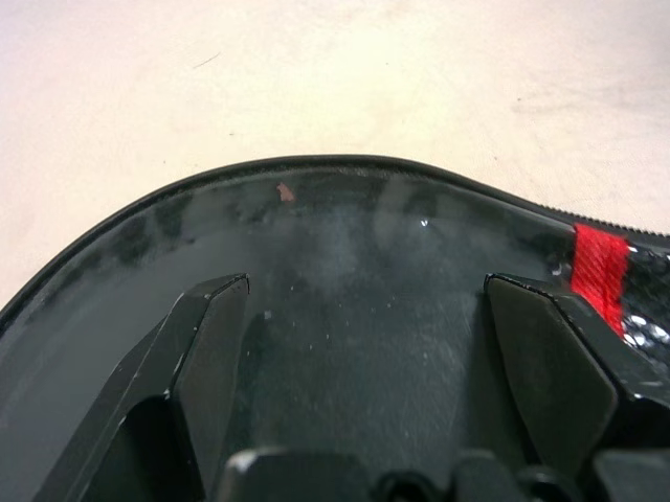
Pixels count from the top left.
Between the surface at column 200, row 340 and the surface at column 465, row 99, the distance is 14 centimeters.
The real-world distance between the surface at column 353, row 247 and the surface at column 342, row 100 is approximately 8 centimeters.
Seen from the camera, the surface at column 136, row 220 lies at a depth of 13 centimeters.
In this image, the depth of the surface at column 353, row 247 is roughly 12 centimeters.
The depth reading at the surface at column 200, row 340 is 7 centimeters.
